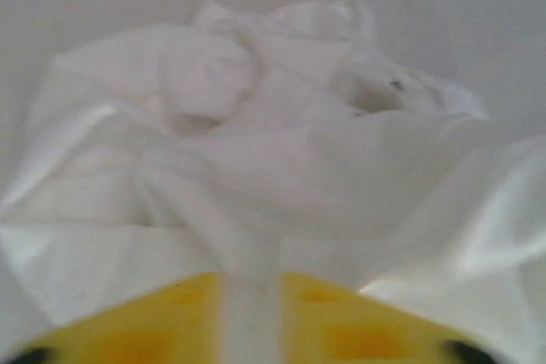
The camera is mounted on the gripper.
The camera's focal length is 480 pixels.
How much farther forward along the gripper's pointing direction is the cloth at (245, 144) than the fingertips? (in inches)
Approximately 4.9 in.
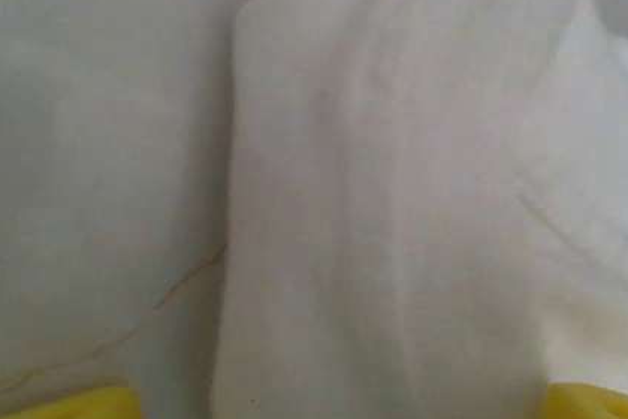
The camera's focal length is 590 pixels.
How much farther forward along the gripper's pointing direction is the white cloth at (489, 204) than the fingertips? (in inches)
Approximately 0.8 in.
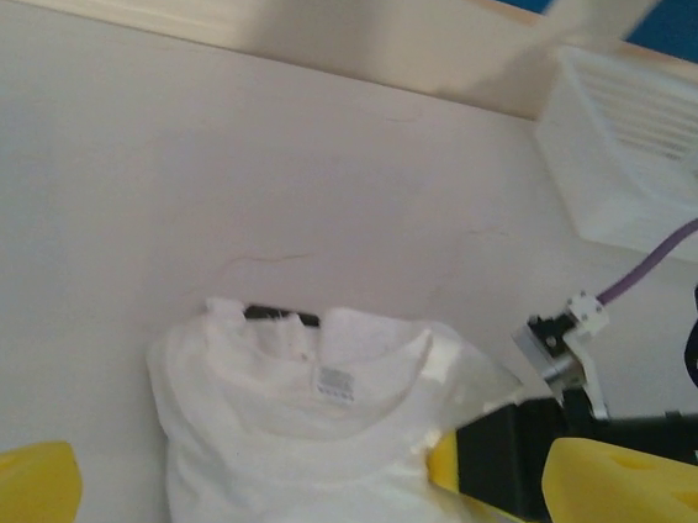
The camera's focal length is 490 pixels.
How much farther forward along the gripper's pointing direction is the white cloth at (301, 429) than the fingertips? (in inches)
Approximately 5.9 in.
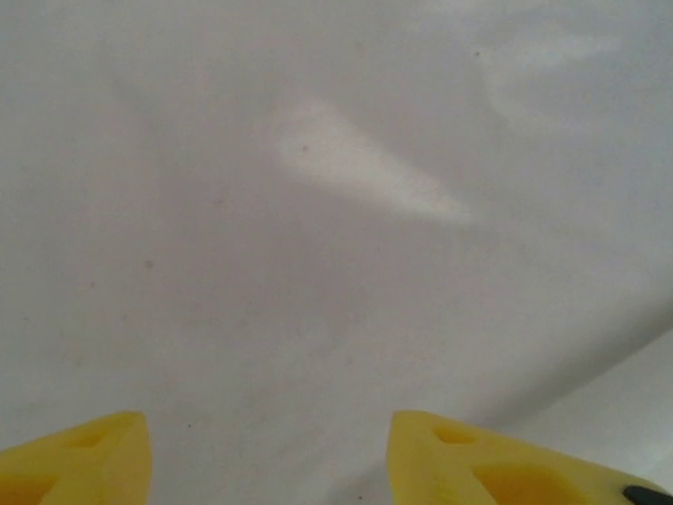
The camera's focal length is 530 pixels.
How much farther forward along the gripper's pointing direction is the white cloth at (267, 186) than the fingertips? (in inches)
Approximately 2.9 in.
